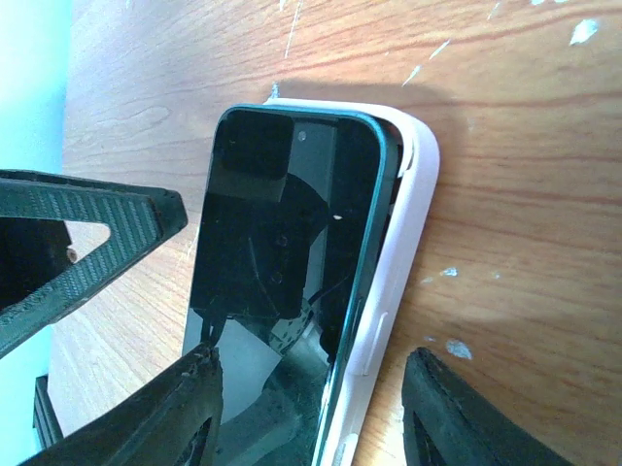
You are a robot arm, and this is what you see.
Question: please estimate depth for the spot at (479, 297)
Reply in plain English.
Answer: 8.7 cm or so.

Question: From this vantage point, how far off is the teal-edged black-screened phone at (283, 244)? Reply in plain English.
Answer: 11.4 cm from the camera.

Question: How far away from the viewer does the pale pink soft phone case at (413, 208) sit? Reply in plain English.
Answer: About 8.9 cm from the camera.

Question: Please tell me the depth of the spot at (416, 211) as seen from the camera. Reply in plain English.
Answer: 9.1 cm or so.

